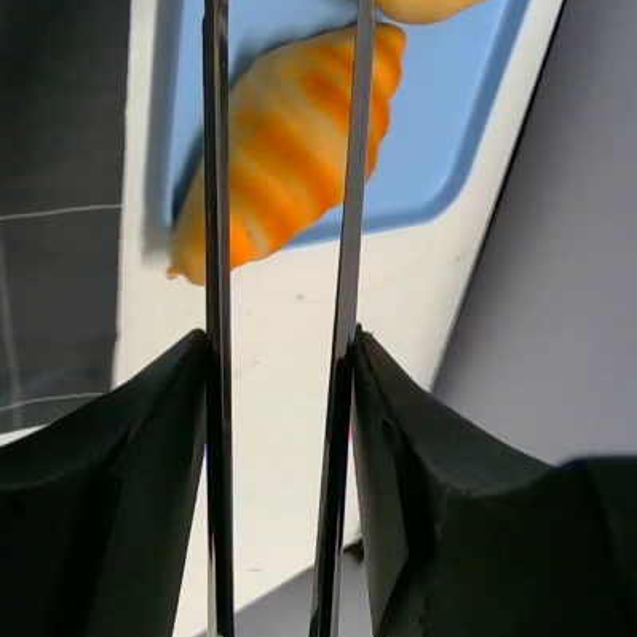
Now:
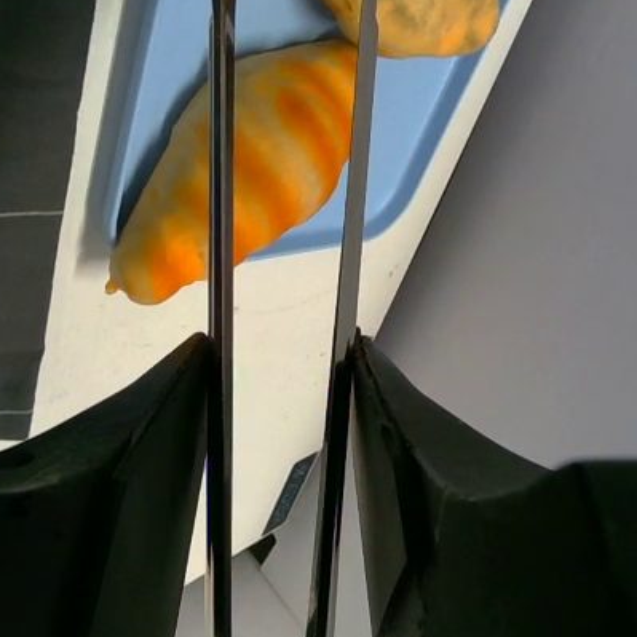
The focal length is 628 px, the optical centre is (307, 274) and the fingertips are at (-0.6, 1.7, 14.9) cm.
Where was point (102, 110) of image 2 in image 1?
[148, 108]
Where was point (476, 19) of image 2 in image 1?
out of view
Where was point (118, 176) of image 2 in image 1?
[168, 168]
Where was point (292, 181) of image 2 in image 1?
[326, 157]
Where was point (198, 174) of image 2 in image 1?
[239, 161]
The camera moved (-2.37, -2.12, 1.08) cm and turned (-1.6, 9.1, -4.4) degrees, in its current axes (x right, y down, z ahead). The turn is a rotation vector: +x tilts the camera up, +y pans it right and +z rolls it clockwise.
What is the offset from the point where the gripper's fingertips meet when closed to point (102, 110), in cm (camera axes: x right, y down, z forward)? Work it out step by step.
Same point in image 1: (148, 108)
Lens distortion: small
Corrected for the turn = (148, 108) rotated by (1.6, -9.1, 4.4) degrees = (50, 63)
Disparity in x = 50 - 102 = -52 px
Pixels from centre = 50 - 307 = -257 px
Depth = (focal length * move right - pixels from centre * move ahead) / disparity = (628 * (-2.37) - (-257) * 1.08) / (-52) = (-1488.36 - (-277.56)) / (-52) = -1210.8 / (-52) = 23.3 cm
Right of the camera = (x - centre x) * depth / focal length = (102 - 307) * 23.3 / 628 = -7.6 cm
Down from the camera = (y - centre y) * depth / focal length = (110 - 274) * 23.3 / 628 = -6.1 cm
Offset = (right, down, depth) - fingertips = (-7.6, -6.1, 23.3) - (-0.6, 1.7, 14.9) = (-7.0, -7.8, 8.4) cm
Would the fingertips close on that exact spot? no
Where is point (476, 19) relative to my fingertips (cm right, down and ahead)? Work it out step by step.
Same point in image 1: out of view, so can't triangulate
Depth by eye ~ 28.9 cm
Right of the camera = (x - centre x) * depth / focal length = (476 - 307) * 28.9 / 628 = 7.8 cm
Down from the camera = (y - centre y) * depth / focal length = (19 - 274) * 28.9 / 628 = -11.7 cm
Offset = (right, down, depth) - fingertips = (7.8, -11.7, 28.9) - (-0.6, 1.7, 14.9) = (8.4, -13.4, 14.0) cm
Would the fingertips close on that exact spot? no
